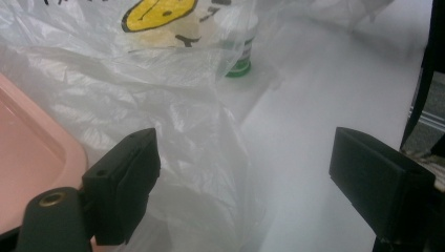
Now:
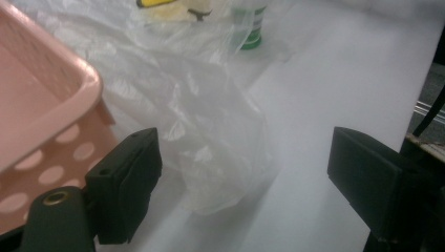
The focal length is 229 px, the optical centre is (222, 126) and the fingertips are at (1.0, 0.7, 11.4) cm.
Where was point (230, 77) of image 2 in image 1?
[220, 102]
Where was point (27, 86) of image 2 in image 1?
[9, 125]
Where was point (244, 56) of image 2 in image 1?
[233, 84]
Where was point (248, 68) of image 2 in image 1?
[238, 98]
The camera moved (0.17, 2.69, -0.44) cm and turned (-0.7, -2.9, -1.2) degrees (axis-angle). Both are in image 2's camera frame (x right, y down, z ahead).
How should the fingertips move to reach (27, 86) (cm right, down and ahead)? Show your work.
Match in image 1: (9, 125)
Lens distortion: small
Corrected for the turn = (9, 125) rotated by (0.7, 2.9, 1.2) degrees = (30, 118)
Shift in y = 118 - 86 = 32 px
Pixels from centre = 118 - 126 = -8 px
Depth = (focal length * move down - pixels from centre * move ahead) / shift = (229 * 2.69 - (-8) * (-0.44)) / 32 = (616.01 - 3.52) / 32 = 612.49 / 32 = 19.1 cm
Right of the camera ~ -16.5 cm
Down from the camera ~ -3.3 cm
Offset = (right, down, depth) - fingertips = (-16.5, -3.3, 19.1) - (1.0, 0.7, 11.4) = (-17.5, -4.0, 7.7) cm
Between the fingers? no
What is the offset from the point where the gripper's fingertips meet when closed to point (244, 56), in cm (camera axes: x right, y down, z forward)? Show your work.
Match in image 1: (233, 84)
Lens distortion: small
Corrected for the turn = (233, 84) rotated by (0.7, 2.9, 1.2) degrees = (246, 81)
Shift in y = 81 - 56 = 25 px
Pixels from centre = 81 - 126 = -45 px
Depth = (focal length * move down - pixels from centre * move ahead) / shift = (229 * 2.69 - (-45) * (-0.44)) / 25 = (616.01 - 19.8) / 25 = 596.21 / 25 = 23.8 cm
Right of the camera = (x - centre x) * depth / focal length = (244 - 222) * 23.8 / 229 = 2.3 cm
Down from the camera = (y - centre y) * depth / focal length = (56 - 126) * 23.8 / 229 = -7.3 cm
Offset = (right, down, depth) - fingertips = (2.3, -7.3, 23.8) - (1.0, 0.7, 11.4) = (1.3, -8.0, 12.4) cm
Between the fingers? no
